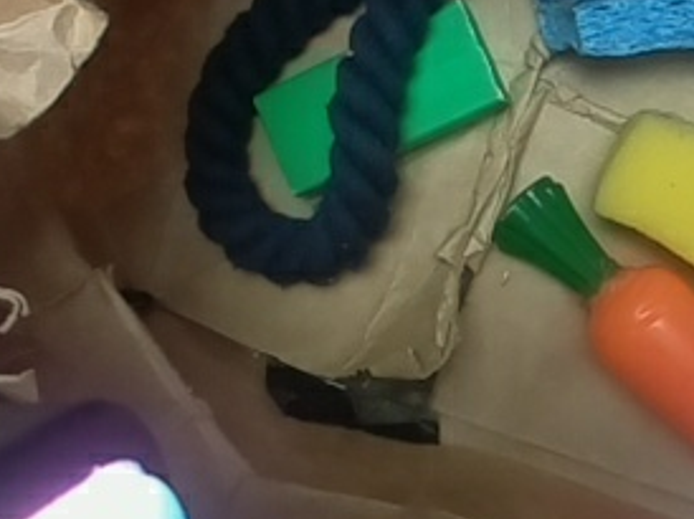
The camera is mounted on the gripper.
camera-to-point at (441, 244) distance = 222 millimeters.
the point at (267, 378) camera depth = 226 millimeters.
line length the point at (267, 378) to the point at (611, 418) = 91 millimeters.
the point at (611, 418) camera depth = 217 millimeters.
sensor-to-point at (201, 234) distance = 238 millimeters.
